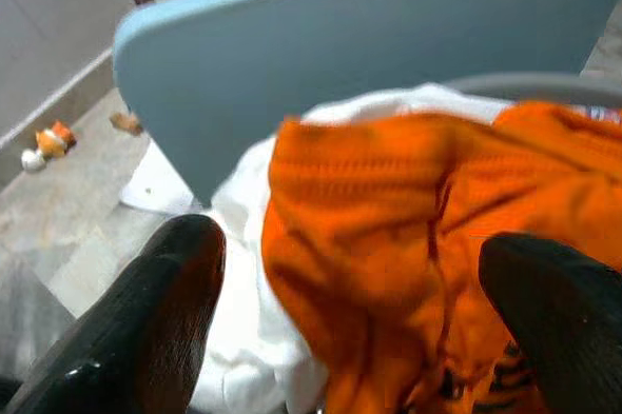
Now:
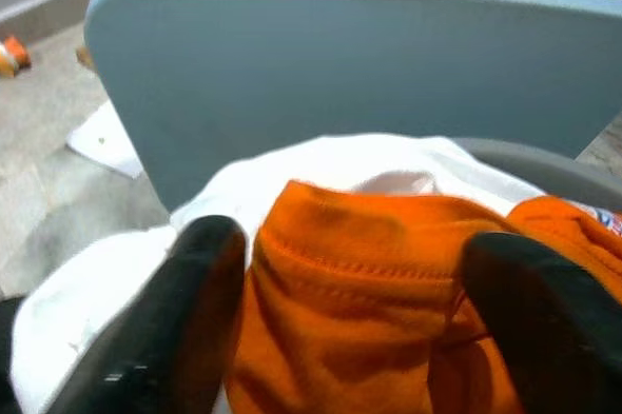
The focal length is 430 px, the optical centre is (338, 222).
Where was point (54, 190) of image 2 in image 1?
[118, 244]
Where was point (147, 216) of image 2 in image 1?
hidden
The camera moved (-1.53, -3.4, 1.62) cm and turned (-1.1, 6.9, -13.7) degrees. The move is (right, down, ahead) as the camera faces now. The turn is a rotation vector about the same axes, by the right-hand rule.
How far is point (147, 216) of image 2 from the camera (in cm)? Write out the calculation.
In image 1: hidden, so can't triangulate
Depth by eye: about 88.7 cm
